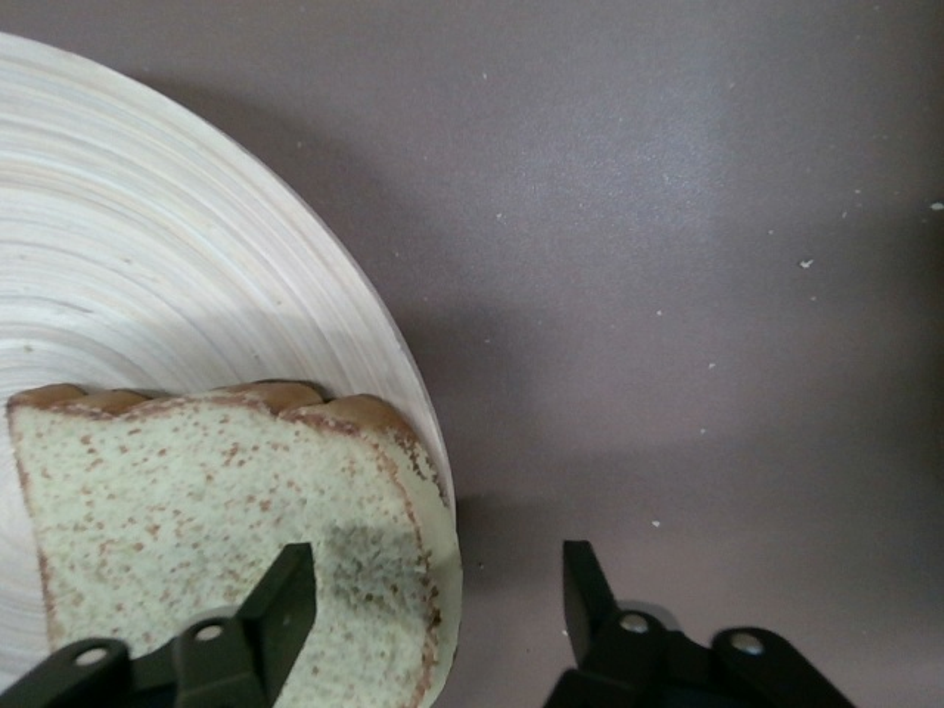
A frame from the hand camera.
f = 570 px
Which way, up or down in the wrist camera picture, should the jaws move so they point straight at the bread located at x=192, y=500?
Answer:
up
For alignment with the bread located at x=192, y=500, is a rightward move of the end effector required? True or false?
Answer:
false
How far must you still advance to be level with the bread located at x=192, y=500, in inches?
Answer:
0.5
